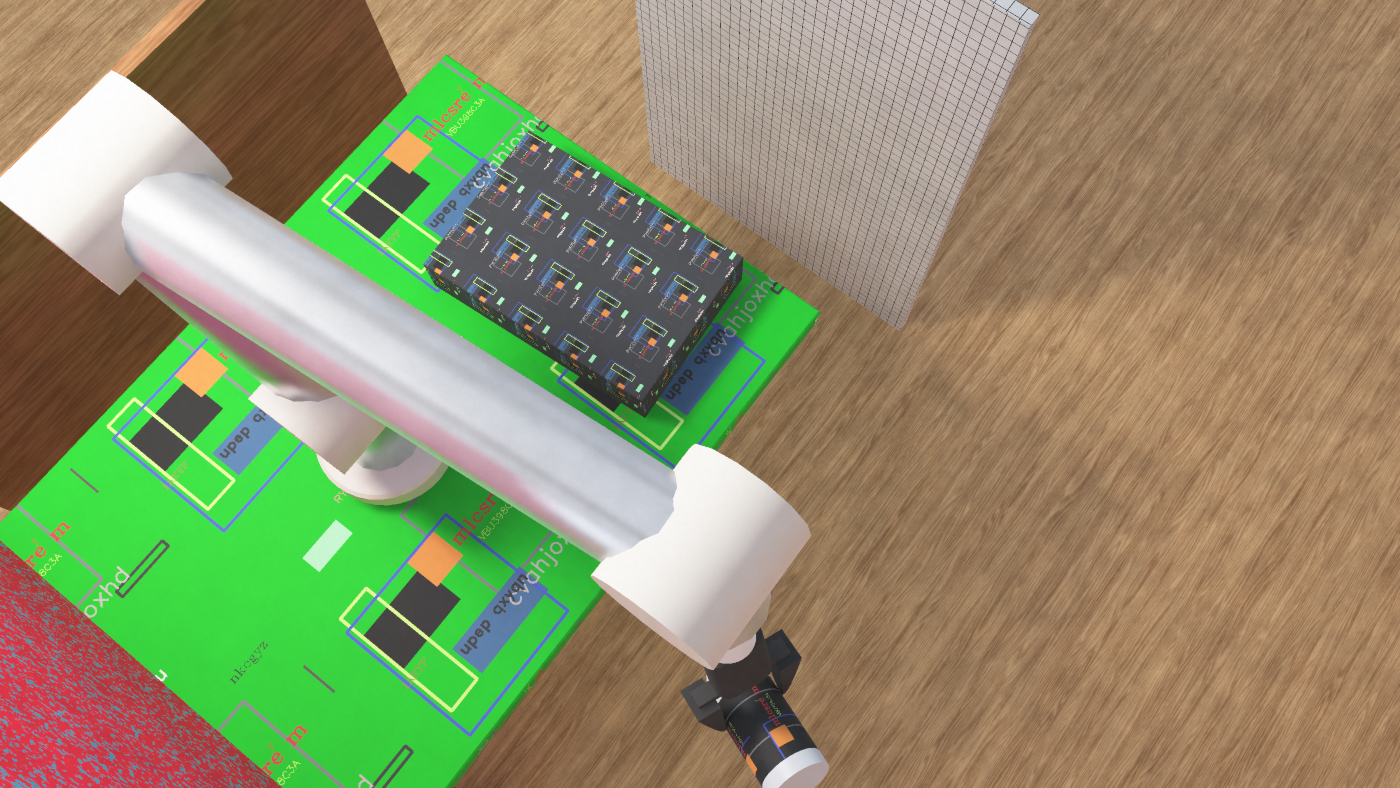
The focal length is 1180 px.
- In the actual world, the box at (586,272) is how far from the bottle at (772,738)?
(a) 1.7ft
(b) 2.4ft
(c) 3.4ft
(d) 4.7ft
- (a)
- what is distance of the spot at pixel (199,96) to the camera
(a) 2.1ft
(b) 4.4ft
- (b)
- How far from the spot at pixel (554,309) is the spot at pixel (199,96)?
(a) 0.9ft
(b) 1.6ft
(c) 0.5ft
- (b)
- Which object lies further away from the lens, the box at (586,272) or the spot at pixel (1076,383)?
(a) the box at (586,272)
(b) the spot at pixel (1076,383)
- (b)
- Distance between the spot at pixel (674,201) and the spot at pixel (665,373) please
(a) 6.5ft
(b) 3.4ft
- (b)
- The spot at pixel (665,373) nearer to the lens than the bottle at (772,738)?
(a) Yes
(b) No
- (b)
